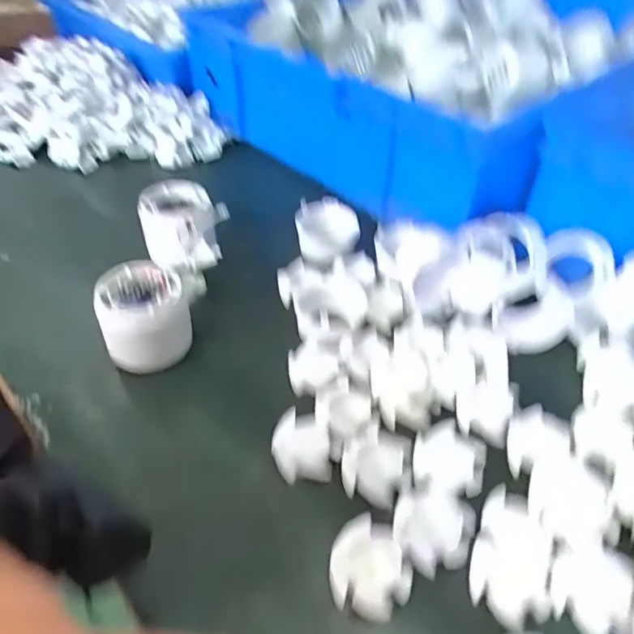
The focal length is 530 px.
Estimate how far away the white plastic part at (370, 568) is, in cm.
26.4
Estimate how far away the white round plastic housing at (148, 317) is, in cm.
35.9
